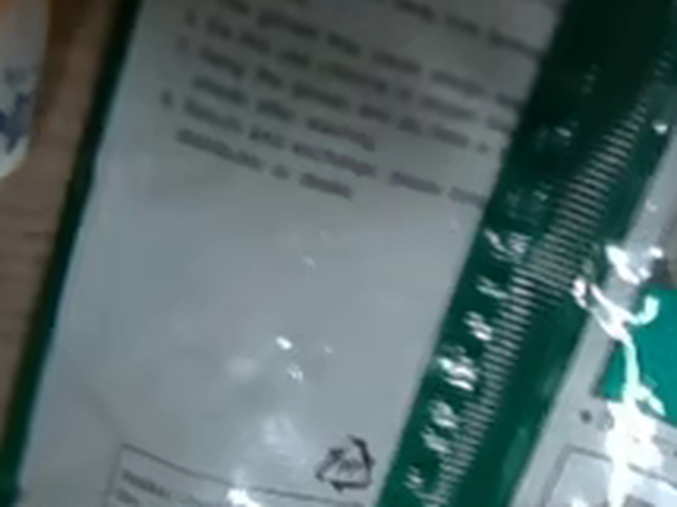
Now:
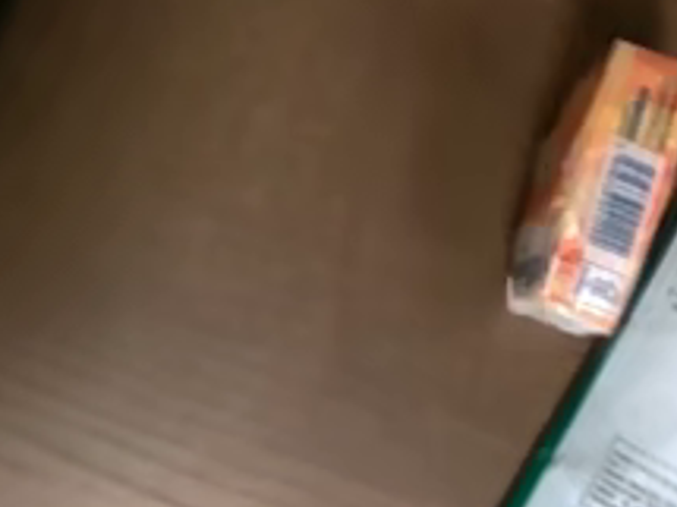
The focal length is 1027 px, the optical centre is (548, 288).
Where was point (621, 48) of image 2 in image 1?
out of view
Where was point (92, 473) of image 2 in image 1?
out of view
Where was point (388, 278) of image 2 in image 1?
out of view
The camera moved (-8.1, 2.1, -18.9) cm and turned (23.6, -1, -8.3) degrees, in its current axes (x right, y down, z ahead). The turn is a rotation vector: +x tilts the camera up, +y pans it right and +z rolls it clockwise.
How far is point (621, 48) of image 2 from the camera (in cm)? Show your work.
Match in image 1: out of view, so can't triangulate
Depth by eye ≈ 27.1 cm
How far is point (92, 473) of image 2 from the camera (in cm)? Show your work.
Match in image 1: out of view, so can't triangulate
Depth by eye ≈ 29.1 cm
